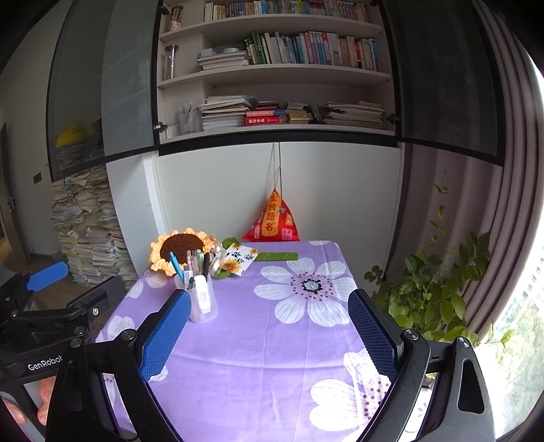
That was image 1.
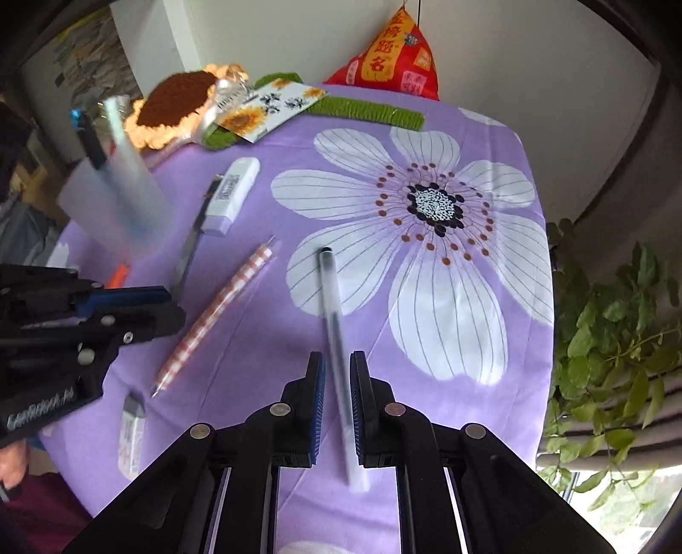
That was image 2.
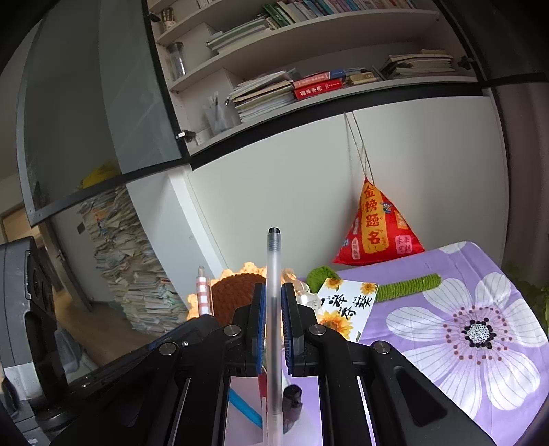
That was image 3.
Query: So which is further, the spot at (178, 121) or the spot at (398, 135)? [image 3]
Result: The spot at (178, 121)
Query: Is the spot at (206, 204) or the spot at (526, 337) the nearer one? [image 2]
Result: The spot at (526, 337)
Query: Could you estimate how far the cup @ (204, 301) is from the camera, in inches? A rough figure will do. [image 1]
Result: Roughly 14 inches
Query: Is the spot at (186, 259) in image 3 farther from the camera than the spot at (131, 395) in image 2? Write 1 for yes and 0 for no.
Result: 1
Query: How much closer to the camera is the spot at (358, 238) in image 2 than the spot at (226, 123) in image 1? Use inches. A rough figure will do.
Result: 23 inches
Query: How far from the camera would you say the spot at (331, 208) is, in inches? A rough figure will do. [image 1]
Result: Roughly 33 inches
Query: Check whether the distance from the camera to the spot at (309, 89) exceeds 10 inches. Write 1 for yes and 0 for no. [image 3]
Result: 1
